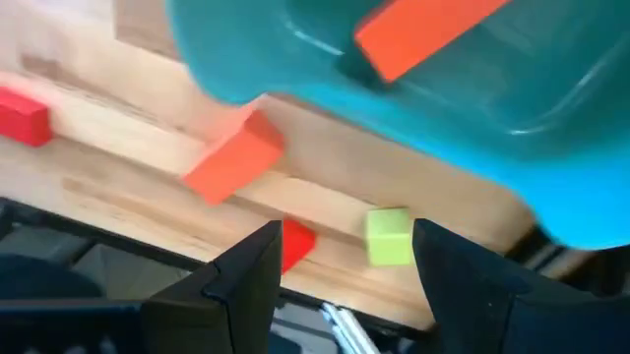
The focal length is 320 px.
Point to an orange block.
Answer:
(432, 35)

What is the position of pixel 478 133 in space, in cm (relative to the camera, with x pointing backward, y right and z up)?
(-18.4, 9.2, 2.6)

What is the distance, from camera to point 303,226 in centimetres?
25.8

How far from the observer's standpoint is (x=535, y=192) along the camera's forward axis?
0.16m

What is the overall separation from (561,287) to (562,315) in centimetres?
1.7

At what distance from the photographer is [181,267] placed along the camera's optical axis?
30.5cm

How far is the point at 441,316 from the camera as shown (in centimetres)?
8.6

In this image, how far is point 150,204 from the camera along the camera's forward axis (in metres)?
0.27

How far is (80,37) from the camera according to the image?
19.3 centimetres

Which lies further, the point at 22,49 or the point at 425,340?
the point at 425,340

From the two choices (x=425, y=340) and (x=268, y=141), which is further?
(x=425, y=340)

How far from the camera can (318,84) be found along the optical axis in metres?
0.15

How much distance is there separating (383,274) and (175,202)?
18.8 cm

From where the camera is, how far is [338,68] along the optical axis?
180 millimetres

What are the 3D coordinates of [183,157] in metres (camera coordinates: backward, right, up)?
(-0.236, -0.101, 0.015)

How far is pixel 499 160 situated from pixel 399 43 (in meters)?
0.09

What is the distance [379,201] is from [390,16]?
0.437 ft

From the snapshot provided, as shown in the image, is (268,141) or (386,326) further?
(386,326)
